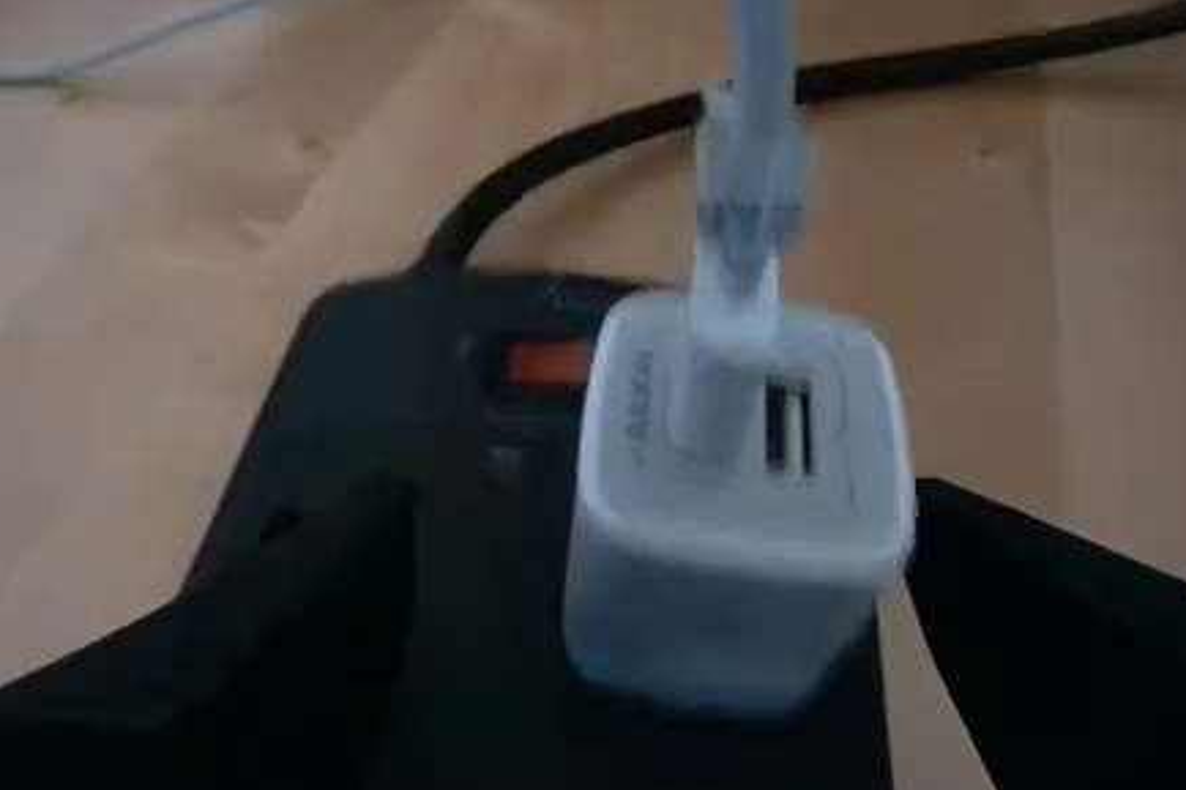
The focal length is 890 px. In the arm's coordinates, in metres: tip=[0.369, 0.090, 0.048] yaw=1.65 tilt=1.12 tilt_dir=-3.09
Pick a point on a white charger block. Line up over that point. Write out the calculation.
White charger block: pixel (733, 567)
Spot straight below the gripper: (654, 516)
Error right in the image: about 0.004 m
Error up in the image: about -0.020 m
Image right, in the arm's axes = (cos(yaw), sin(yaw)) = (cos(1.65), sin(1.65)) = (-0.079, 0.997)
Image up, in the arm's axes = (-sin(yaw), cos(yaw)) = (-0.997, -0.079)
Move = error right * image right + error up * image up = 0.004 * (-0.079, 0.997) + (-0.020) * (-0.997, -0.079) = (0.020, 0.006) m
Goal = tip + move = (0.369, 0.090) + (0.020, 0.006) = (0.389, 0.096) m
Length of the move = sqrt(0.020^2 + 0.006^2) = 0.021 m
Lined up before moving (within 0.02 m)? 0.021 >= 0.02, so no
